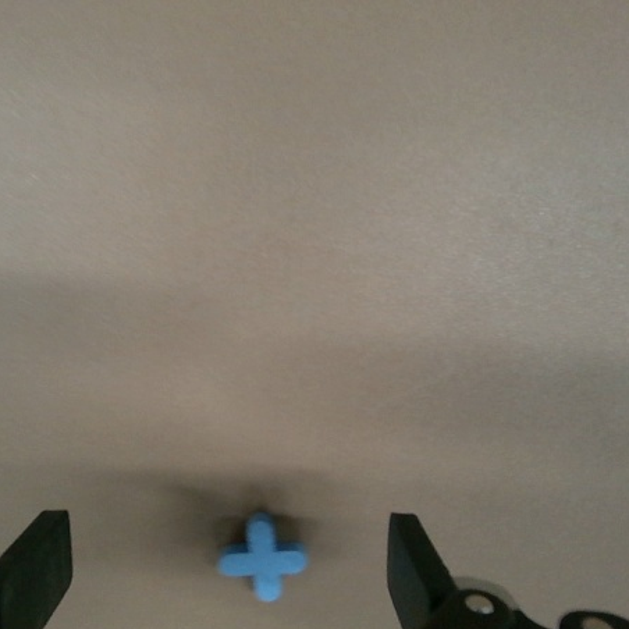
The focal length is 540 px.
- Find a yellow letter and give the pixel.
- Not visible.
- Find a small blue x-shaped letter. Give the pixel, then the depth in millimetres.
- column 262, row 558, 184 mm
